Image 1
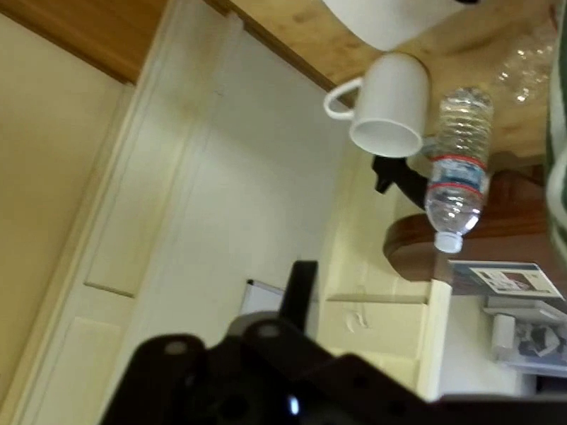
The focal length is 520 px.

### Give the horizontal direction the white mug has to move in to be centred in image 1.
Left.

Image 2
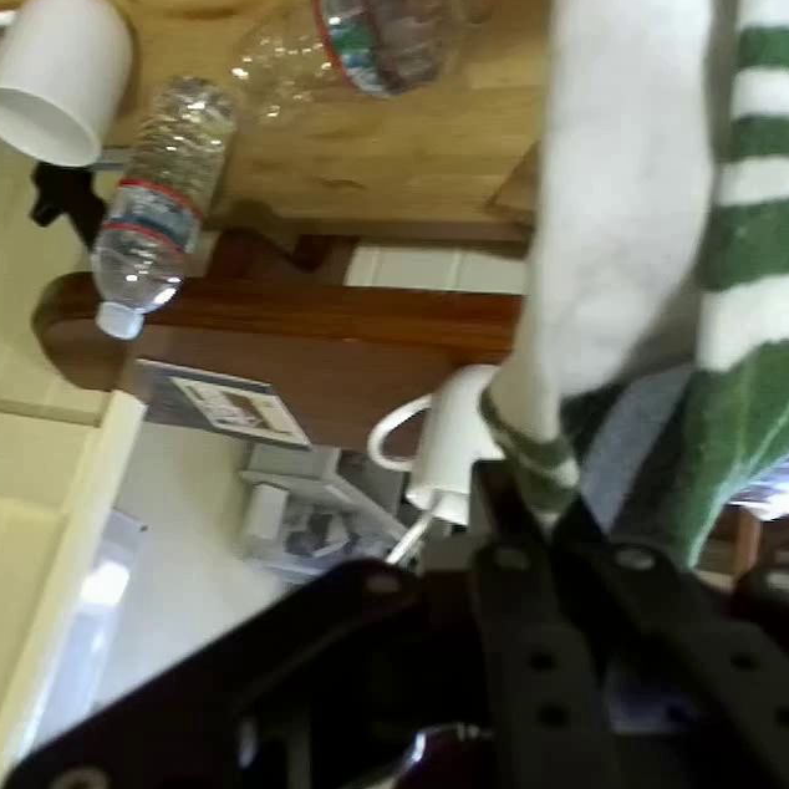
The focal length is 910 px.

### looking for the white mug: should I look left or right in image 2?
Left.

